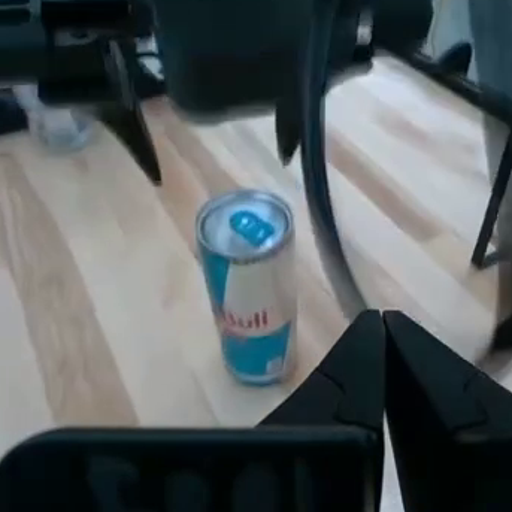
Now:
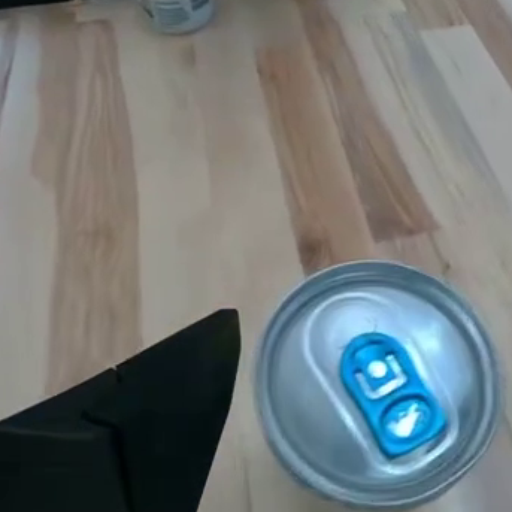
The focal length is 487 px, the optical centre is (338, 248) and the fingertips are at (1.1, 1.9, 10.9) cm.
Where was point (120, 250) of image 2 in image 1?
[69, 286]
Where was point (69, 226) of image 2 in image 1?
[25, 283]
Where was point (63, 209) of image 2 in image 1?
[16, 275]
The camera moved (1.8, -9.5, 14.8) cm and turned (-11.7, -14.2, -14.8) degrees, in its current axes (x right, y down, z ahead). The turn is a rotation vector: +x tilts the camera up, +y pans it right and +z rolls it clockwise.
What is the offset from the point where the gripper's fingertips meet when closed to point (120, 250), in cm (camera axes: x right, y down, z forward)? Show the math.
In image 1: (69, 286)
Lens distortion: small
With the camera's turn undone = (69, 286) rotated by (11.7, 14.2, 14.8) degrees = (218, 138)
Parallax in y = 138 − 250 = -112 px
Pixels from centre = 138 − 248 = -110 px
Depth = (focal length × move down − pixels from centre × move ahead) ÷ parallax = (487 × (-9.5) − (-110) × 14.8) ÷ (-112) = (-4626.5 − (-1628)) ÷ (-112) = -2998.5 ÷ (-112) = 26.8 cm
Right of the camera = (x − centre x) × depth ÷ focal length = (120 − 338) × 26.8 ÷ 487 = -12.0 cm
Down from the camera = (y − centre y) × depth ÷ focal length = (250 − 248) × 26.8 ÷ 487 = 0.1 cm
Offset = (right, down, depth) − fingertips = (-12.0, 0.1, 26.8) − (1.1, 1.9, 10.9) = (-13.1, -1.8, 15.9) cm
If I closed now, would that point be between the fingertips? no
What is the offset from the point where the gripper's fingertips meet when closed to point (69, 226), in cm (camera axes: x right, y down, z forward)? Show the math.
In image 1: (25, 283)
Lens distortion: small
With the camera's turn undone = (25, 283) rotated by (11.7, 14.2, 14.8) degrees = (183, 126)
Parallax in x = 183 − 69 = 114 px
Pixels from centre = 183 − 338 = -155 px
Depth = (focal length × move right − pixels from centre × move ahead) ÷ parallax = (487 × 1.8 − (-155) × 14.8) ÷ 114 = (876.6 − (-2294)) ÷ 114 = 3170.6 ÷ 114 = 27.8 cm
Right of the camera ≈ -15.5 cm
Down from the camera ≈ -1.3 cm
Offset = (right, down, depth) − fingertips = (-15.5, -1.3, 27.8) − (1.1, 1.9, 10.9) = (-16.6, -3.2, 16.9) cm
If I closed now, would that point be between the fingertips? no
